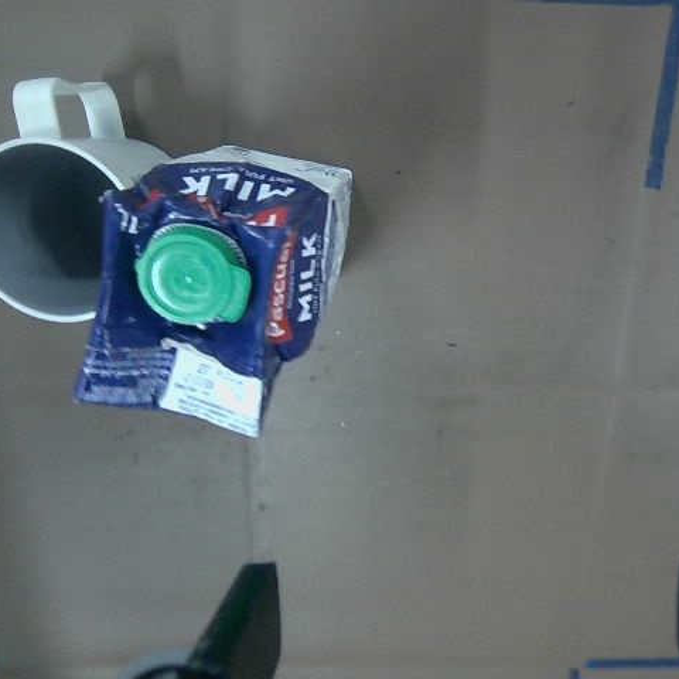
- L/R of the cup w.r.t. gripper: Left
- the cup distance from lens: 322 millimeters
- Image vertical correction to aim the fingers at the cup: Up
